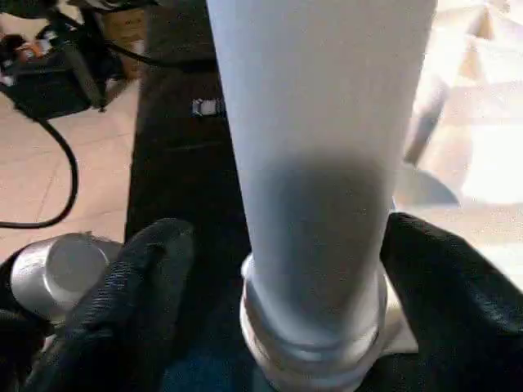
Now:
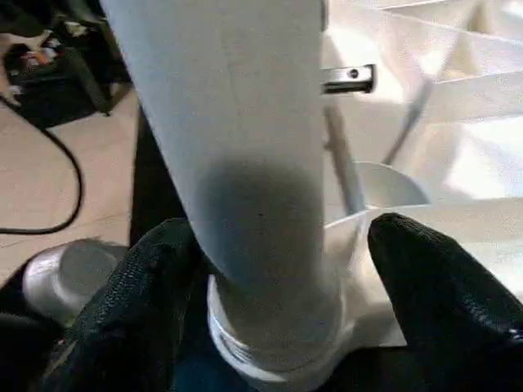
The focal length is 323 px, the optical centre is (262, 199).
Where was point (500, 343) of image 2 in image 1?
on the gripper
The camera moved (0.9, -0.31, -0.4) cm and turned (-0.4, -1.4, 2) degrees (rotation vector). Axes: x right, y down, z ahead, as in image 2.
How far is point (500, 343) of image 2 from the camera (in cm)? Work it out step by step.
Match in image 1: it moves with the camera, so can't triangulate
Depth ~ 5.6 cm
